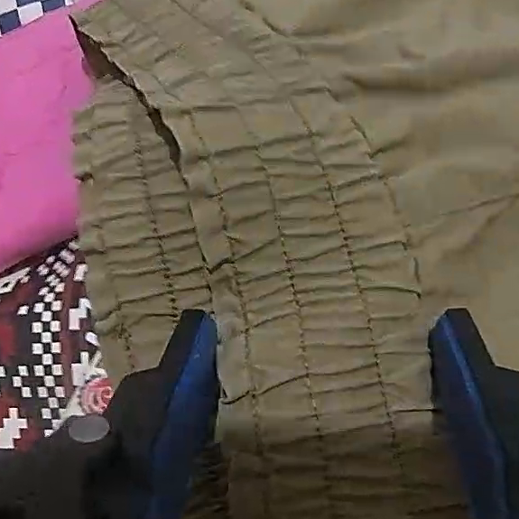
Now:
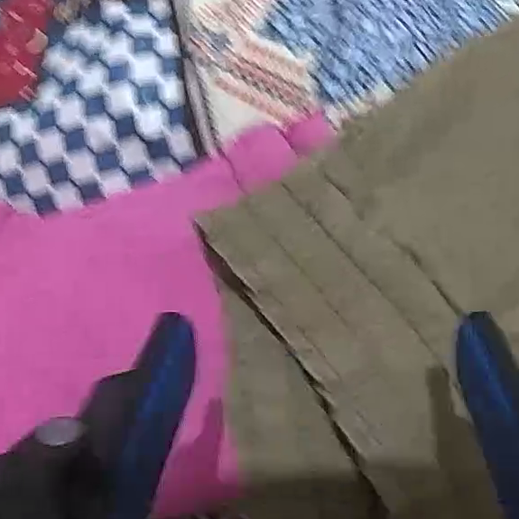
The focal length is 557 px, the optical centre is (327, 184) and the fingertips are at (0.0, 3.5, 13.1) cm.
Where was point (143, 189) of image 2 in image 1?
[54, 12]
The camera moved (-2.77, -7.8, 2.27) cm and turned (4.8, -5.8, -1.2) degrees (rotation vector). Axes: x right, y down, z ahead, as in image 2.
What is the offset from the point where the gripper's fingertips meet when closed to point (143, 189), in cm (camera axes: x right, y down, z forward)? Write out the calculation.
In image 1: (54, 12)
Lens distortion: too large to triangulate
Depth by eye: about 27.2 cm
Right of the camera: about -9.3 cm
Down from the camera: about 0.3 cm
Offset = (right, down, depth) - fingertips = (-9.3, 0.3, 27.2) - (0.0, 3.5, 13.1) = (-9.3, -3.2, 14.1) cm
If I closed now, would that point be between the fingertips? no
